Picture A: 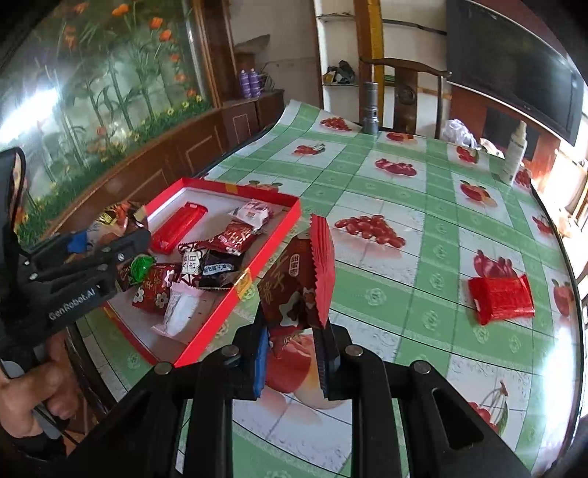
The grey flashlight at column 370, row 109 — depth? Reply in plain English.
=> From the viewpoint of this photo, the grey flashlight at column 370, row 109 is 49.8 cm away.
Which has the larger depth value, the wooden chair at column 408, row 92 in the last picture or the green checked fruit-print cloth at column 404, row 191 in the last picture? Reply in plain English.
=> Of the wooden chair at column 408, row 92 in the last picture and the green checked fruit-print cloth at column 404, row 191 in the last picture, the camera is farther from the wooden chair.
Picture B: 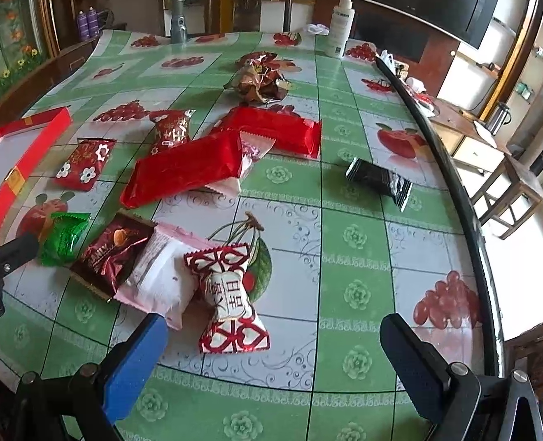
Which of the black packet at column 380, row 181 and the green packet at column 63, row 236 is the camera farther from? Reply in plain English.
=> For the black packet at column 380, row 181 versus the green packet at column 63, row 236, the deeper object is the black packet.
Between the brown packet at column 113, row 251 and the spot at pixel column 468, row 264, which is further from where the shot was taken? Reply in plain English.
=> Of the spot at pixel column 468, row 264 and the brown packet at column 113, row 251, the camera is farther from the spot at pixel column 468, row 264.
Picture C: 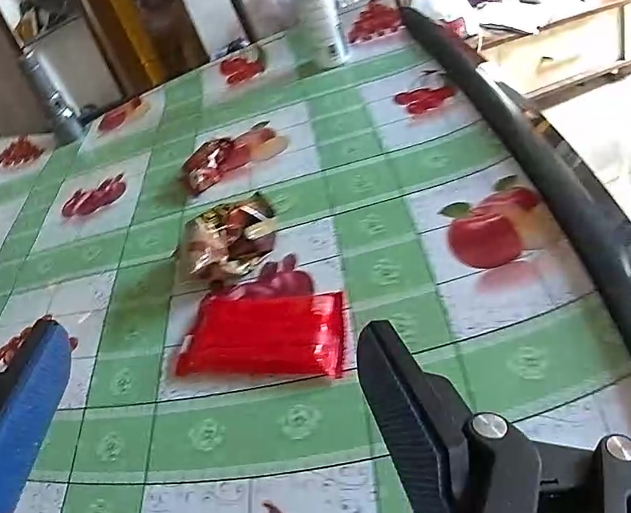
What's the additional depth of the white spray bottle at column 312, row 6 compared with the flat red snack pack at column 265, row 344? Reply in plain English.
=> The camera's distance to the white spray bottle at column 312, row 6 is greater than its distance to the flat red snack pack at column 265, row 344 by 21.8 cm.
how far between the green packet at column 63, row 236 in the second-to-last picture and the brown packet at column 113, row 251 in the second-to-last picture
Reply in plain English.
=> The Euclidean distance from the green packet at column 63, row 236 in the second-to-last picture to the brown packet at column 113, row 251 in the second-to-last picture measures 5.7 cm.
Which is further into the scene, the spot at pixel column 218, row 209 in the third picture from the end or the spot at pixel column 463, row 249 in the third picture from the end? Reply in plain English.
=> Comparing the spot at pixel column 218, row 209 in the third picture from the end with the spot at pixel column 463, row 249 in the third picture from the end, the object at greater depth is the spot at pixel column 218, row 209 in the third picture from the end.
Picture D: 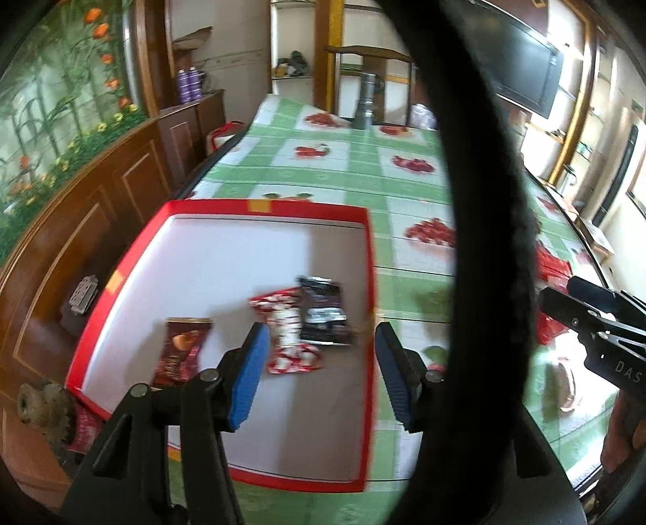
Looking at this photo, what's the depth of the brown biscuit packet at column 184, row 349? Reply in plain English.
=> Looking through the camera, the brown biscuit packet at column 184, row 349 is about 16.5 cm away.
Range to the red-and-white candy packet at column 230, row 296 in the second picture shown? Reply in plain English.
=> The camera is separated from the red-and-white candy packet at column 230, row 296 in the second picture shown by 13.8 cm.
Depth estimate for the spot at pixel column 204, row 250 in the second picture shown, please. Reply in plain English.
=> The z-distance from the camera to the spot at pixel column 204, row 250 in the second picture shown is 16.0 cm.
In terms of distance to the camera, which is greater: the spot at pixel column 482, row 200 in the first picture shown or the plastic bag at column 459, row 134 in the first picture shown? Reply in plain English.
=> Comparing the plastic bag at column 459, row 134 in the first picture shown and the spot at pixel column 482, row 200 in the first picture shown, the more distant object is the plastic bag at column 459, row 134 in the first picture shown.
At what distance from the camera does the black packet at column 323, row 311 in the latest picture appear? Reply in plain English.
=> The distance between the lens and the black packet at column 323, row 311 in the latest picture is 18.9 cm.
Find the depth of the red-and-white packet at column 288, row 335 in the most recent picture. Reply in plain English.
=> Measured from the camera, the red-and-white packet at column 288, row 335 in the most recent picture is 17.4 cm away.
